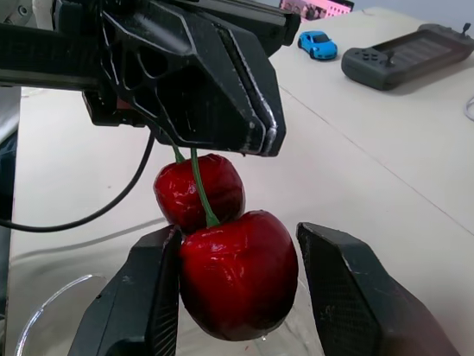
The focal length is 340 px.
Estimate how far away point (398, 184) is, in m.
0.33
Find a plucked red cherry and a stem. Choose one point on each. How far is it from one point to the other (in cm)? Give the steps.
Plucked red cherry: pixel (239, 268), depth: about 7.6 cm
Stem: pixel (212, 220), depth: about 9.1 cm
Offset in the image plane: about 1.2 cm
Depth offset = 9.1 - 7.6 = 1.5 cm
Straight-line distance = sqrt(offset in the image plane^2 + depth offset^2) = sqrt(1.2^2 + 1.5^2) = 1.9 cm
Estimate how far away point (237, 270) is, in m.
0.08
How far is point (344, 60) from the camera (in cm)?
49.6
